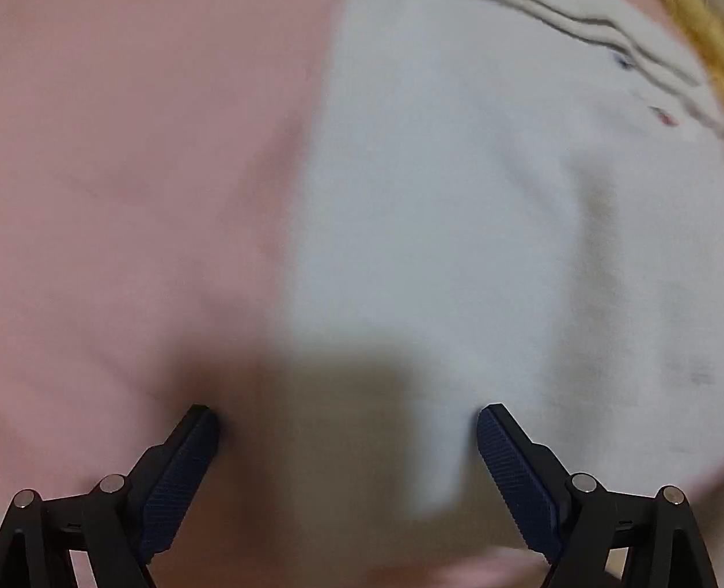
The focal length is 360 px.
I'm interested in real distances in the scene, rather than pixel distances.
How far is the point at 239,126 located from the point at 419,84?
0.240ft

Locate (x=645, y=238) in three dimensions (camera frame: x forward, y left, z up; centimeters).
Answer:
(12.1, -12.8, 2.7)

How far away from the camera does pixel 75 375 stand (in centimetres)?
9.0

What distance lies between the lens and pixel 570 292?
114mm

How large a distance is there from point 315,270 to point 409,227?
0.033m

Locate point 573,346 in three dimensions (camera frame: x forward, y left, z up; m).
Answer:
(0.112, -0.077, -0.018)

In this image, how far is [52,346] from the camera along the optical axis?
0.297 feet

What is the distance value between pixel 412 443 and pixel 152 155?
0.139 meters

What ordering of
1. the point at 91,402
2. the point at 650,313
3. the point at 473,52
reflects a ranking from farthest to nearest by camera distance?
1. the point at 473,52
2. the point at 650,313
3. the point at 91,402

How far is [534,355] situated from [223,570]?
5.15 inches

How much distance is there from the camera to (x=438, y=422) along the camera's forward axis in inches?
4.11

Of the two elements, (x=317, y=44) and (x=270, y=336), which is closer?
(x=270, y=336)

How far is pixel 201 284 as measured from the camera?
0.105 metres

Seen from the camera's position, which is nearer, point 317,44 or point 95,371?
point 95,371

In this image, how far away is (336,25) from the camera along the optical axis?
13.4cm

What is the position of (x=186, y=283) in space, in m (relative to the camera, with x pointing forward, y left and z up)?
(0.104, 0.056, 0.004)

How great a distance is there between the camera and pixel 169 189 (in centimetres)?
11.0

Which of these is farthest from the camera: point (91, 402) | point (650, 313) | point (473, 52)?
point (473, 52)

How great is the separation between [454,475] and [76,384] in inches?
5.19

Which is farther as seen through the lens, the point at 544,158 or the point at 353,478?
the point at 544,158

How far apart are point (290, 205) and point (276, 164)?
0.017 meters

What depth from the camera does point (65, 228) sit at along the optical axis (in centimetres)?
10.1

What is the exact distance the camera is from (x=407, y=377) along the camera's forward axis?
106 mm
